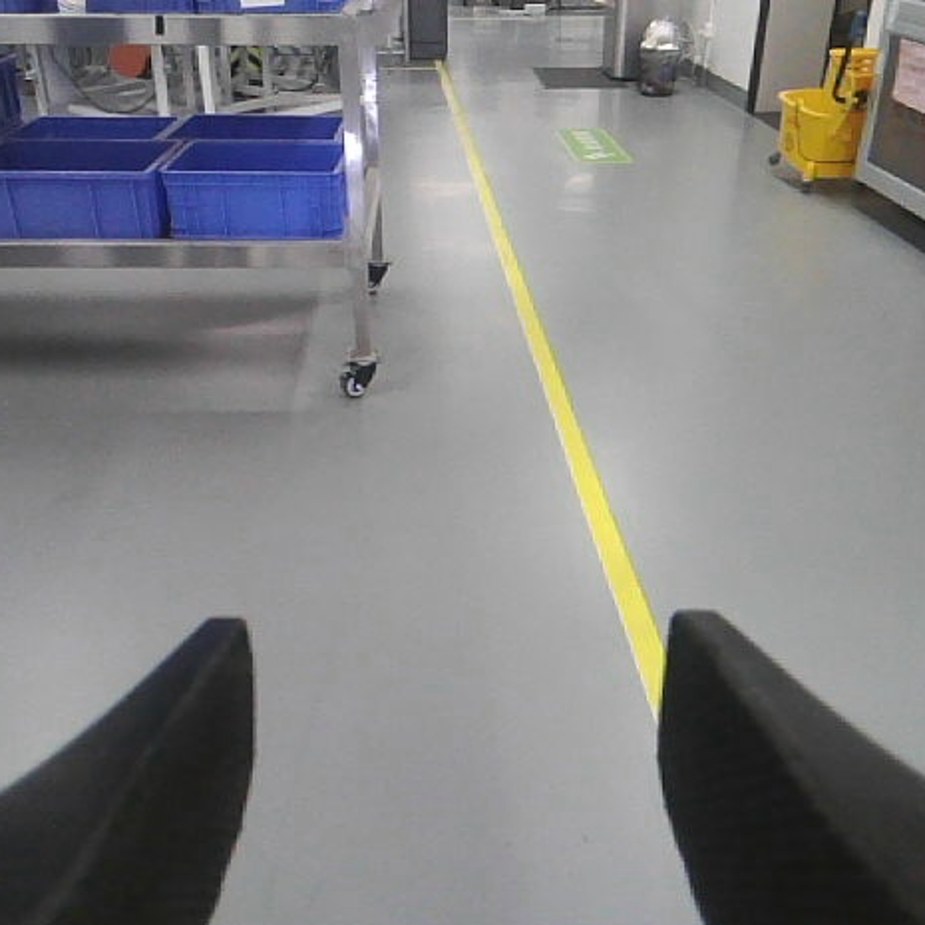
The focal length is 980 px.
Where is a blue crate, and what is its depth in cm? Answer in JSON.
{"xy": [231, 189], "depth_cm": 223.6}
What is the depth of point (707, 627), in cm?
11.5
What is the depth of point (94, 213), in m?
2.220
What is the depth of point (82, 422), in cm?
228.5
